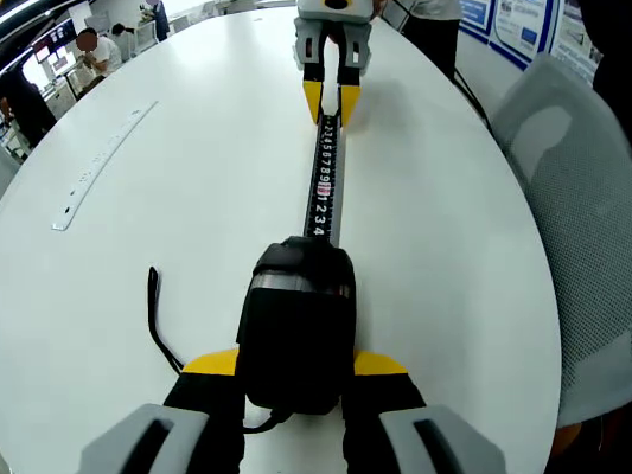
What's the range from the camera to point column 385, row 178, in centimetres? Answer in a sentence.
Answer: Point column 385, row 178 is at a depth of 24.2 centimetres.
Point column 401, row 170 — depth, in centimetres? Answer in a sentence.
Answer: Looking through the camera, point column 401, row 170 is about 24.9 centimetres away.
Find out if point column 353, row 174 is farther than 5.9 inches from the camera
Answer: Yes
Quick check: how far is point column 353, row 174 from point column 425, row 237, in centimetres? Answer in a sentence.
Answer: The Euclidean distance from point column 353, row 174 to point column 425, row 237 measures 9.4 centimetres.
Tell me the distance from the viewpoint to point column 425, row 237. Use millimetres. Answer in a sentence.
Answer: The camera sees point column 425, row 237 at a depth of 206 millimetres.
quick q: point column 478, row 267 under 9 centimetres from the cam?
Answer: No
